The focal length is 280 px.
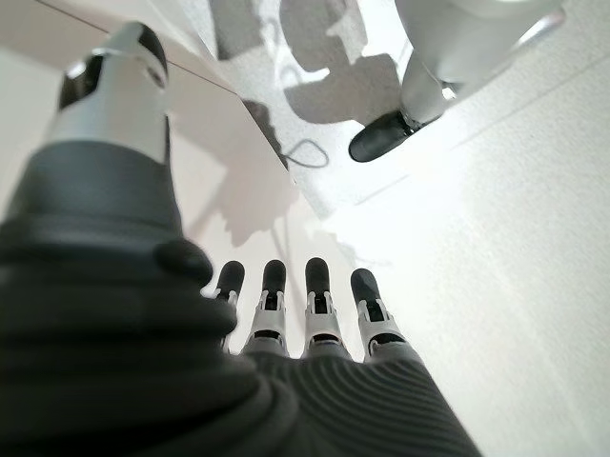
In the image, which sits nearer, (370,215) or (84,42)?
(84,42)

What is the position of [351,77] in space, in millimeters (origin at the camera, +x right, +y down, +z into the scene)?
(128, -285, 523)

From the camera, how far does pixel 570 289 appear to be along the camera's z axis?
53.9 cm

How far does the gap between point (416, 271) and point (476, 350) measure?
0.721ft

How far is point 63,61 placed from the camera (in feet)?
0.550

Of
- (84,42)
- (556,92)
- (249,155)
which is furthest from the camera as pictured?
(556,92)

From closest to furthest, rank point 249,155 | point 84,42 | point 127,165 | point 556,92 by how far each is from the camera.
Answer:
point 127,165 → point 84,42 → point 249,155 → point 556,92

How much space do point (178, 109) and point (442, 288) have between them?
588 millimetres

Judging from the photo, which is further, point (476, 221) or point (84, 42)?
point (476, 221)

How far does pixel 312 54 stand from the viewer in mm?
522

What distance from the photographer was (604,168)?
48.1 centimetres

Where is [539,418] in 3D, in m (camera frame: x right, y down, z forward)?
(0.572, 0.414, 0.612)

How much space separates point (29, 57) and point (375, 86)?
1.682 ft

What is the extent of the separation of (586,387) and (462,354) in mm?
259

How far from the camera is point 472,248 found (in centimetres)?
56.0

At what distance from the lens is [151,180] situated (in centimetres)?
6.7

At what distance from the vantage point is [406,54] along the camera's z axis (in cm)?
49.8

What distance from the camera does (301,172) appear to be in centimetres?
58.6

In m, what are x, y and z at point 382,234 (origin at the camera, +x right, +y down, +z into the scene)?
(0.210, 0.006, 0.589)

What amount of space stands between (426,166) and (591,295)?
1.329 feet

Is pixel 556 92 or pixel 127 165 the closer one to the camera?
pixel 127 165

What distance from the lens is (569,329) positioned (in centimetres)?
55.5

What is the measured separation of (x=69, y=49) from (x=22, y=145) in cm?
9.5
